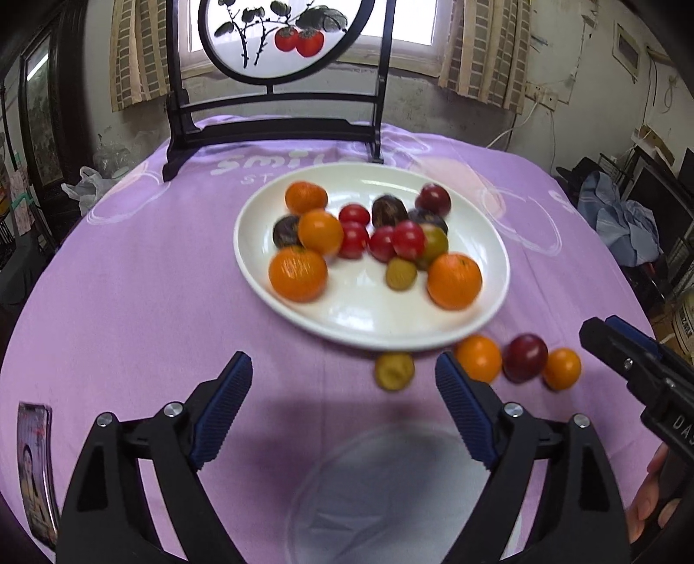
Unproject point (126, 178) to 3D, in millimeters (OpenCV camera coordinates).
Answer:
(-382, -191, 327)

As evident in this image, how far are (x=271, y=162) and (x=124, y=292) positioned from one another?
0.891 feet

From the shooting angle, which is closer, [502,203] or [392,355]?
[392,355]

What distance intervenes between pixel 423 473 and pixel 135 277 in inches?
11.73

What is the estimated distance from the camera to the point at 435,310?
205mm

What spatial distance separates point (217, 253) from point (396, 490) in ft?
0.805

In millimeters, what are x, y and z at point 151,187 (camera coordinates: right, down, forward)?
(-305, -156, 323)

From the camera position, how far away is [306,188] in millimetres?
250

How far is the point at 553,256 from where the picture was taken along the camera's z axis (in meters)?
0.269

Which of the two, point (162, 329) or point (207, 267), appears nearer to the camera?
point (162, 329)

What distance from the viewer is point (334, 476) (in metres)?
0.130

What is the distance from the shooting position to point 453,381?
0.095 metres

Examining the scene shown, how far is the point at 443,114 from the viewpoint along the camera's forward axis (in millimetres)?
837

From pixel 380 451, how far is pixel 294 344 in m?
0.095

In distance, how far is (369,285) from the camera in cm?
21.8

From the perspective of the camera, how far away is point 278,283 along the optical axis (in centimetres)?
18.2

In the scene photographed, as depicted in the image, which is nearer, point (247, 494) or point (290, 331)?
point (247, 494)
